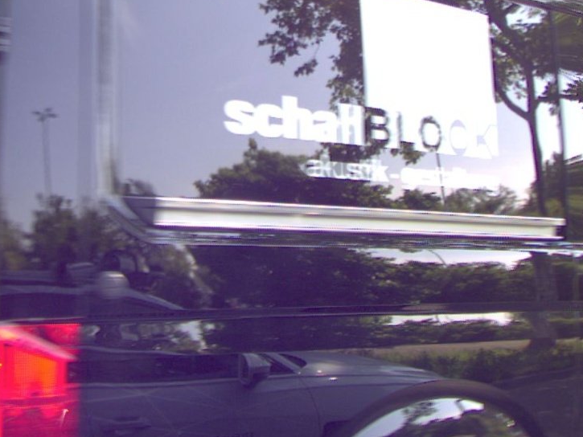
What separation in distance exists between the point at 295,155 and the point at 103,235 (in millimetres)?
470

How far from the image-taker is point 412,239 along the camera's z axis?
7.04ft

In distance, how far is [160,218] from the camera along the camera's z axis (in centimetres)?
155

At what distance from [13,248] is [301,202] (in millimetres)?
682

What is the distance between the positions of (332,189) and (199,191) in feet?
1.11

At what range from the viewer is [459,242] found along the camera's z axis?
7.03 ft

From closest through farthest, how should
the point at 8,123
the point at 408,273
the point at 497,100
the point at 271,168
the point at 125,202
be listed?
the point at 8,123
the point at 125,202
the point at 271,168
the point at 408,273
the point at 497,100

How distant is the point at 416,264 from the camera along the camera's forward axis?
6.96 ft

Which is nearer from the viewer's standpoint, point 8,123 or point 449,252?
point 8,123

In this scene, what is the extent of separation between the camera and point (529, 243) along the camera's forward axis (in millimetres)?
2455

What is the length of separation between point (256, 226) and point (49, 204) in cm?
54

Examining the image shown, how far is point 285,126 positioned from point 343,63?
0.23 m

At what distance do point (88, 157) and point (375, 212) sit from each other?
2.59ft

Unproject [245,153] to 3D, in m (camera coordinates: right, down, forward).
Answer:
(-0.11, -0.14, 1.81)

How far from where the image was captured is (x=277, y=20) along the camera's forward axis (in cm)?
188

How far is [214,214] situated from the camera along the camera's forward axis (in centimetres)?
160

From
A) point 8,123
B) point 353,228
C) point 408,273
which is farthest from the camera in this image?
point 408,273

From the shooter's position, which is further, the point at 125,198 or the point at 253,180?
the point at 253,180

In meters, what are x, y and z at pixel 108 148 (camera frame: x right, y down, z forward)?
(-0.33, -0.12, 1.37)

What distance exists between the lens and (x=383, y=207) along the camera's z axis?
6.96ft

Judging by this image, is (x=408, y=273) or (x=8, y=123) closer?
(x=8, y=123)

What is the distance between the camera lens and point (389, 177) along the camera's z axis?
2.13 metres

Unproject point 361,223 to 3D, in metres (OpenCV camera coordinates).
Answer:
(0.17, 0.01, 2.06)
